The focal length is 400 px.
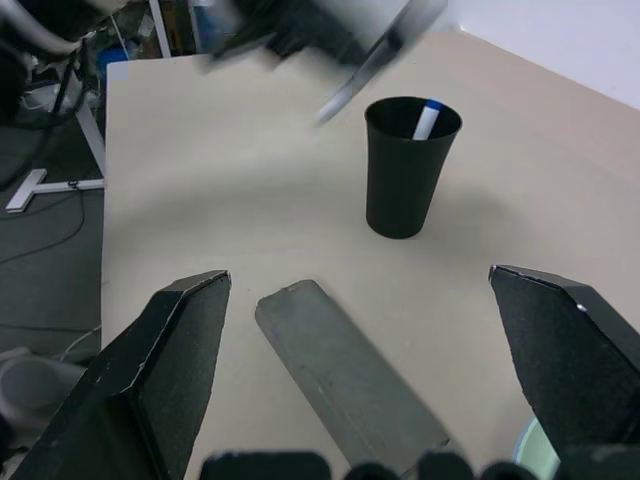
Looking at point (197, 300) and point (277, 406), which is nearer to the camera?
point (197, 300)

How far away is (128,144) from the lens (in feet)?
1.64

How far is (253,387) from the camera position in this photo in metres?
0.26

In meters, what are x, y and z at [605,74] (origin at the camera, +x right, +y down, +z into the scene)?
(0.442, -0.253, 0.589)

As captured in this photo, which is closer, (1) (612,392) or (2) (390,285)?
(1) (612,392)

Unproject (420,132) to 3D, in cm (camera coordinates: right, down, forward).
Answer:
(9.0, -9.2, 33.3)

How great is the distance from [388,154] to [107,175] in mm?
328

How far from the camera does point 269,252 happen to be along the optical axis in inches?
13.92

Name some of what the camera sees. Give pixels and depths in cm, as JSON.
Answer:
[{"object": "blue-capped marker", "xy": [428, 119], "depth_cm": 33.0}, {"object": "cup", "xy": [403, 174], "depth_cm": 33.1}]

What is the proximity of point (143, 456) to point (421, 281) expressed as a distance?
0.29 meters

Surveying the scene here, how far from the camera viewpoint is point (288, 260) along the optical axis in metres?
0.35

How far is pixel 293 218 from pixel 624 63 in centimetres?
55.2

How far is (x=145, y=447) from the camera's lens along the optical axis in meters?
0.06

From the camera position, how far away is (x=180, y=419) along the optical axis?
0.234ft

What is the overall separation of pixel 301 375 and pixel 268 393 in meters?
0.02

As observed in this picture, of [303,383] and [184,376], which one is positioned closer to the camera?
[184,376]

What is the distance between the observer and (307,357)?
10.69 inches

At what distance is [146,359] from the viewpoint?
6.2 cm
